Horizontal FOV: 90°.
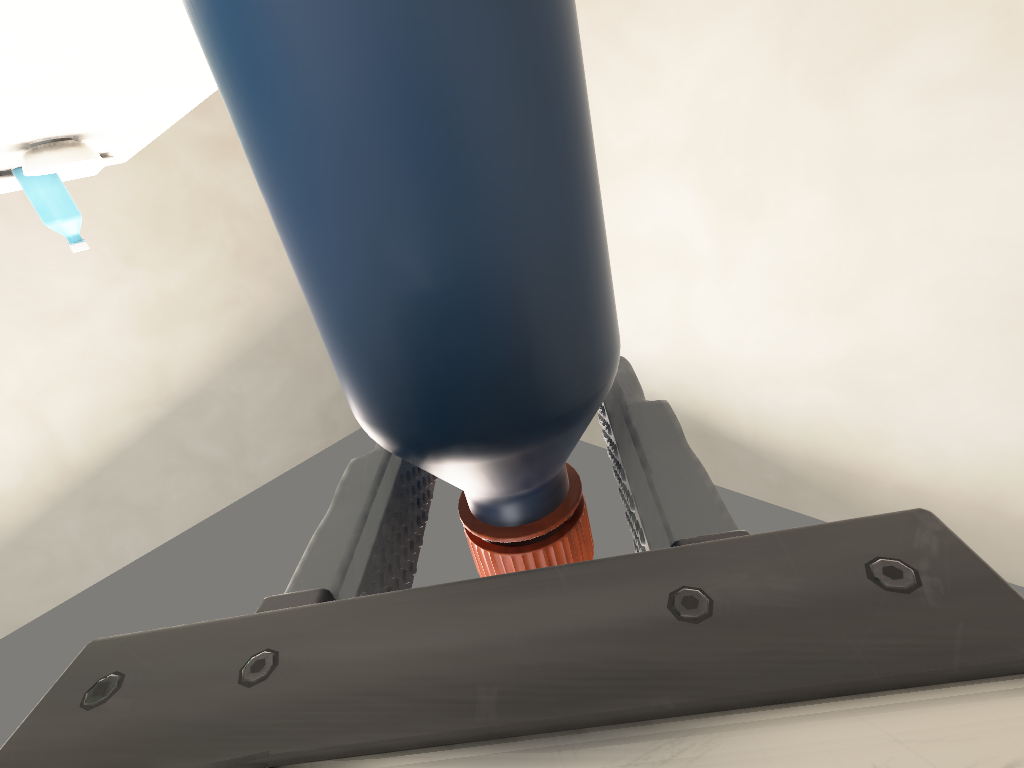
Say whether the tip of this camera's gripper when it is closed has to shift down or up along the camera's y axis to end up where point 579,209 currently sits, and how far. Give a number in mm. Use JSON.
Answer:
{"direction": "up", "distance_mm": 34}

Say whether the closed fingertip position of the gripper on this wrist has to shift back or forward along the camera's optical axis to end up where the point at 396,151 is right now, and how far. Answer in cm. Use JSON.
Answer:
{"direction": "back", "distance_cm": 8.5}

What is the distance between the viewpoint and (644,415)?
112 millimetres

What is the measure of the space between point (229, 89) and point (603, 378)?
2.91 inches

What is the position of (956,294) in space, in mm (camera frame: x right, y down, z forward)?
(1135, -229, 1311)

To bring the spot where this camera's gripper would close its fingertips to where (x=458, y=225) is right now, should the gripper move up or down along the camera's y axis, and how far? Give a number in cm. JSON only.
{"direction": "up", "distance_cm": 2.9}

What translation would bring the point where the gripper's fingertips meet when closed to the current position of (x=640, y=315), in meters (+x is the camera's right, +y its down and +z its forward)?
(0.512, -0.280, 1.895)

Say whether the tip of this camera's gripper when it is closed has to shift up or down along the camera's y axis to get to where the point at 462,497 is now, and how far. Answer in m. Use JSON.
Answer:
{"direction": "down", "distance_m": 0.023}

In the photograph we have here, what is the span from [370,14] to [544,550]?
0.340ft

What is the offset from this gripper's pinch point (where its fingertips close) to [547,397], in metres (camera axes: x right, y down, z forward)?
(0.006, -0.004, -0.065)

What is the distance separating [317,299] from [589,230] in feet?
0.15

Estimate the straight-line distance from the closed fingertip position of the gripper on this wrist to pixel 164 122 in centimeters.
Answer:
107.8

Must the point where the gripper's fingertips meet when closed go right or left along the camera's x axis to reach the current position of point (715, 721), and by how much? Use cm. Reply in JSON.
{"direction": "right", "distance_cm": 1.7}

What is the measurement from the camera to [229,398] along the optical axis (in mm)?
2805

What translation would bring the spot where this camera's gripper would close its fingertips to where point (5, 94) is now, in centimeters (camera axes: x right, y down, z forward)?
(-51.2, -29.9, 36.5)

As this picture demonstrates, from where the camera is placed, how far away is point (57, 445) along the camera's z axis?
2.34 metres

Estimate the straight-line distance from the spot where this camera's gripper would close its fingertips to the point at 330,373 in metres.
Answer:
3.23

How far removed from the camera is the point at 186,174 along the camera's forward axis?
2489mm

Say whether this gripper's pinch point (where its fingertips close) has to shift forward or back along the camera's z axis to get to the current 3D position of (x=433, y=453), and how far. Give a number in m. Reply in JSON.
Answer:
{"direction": "back", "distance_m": 0.061}

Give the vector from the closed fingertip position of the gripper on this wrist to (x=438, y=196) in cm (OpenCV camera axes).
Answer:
(-1.1, -3.2, -8.2)
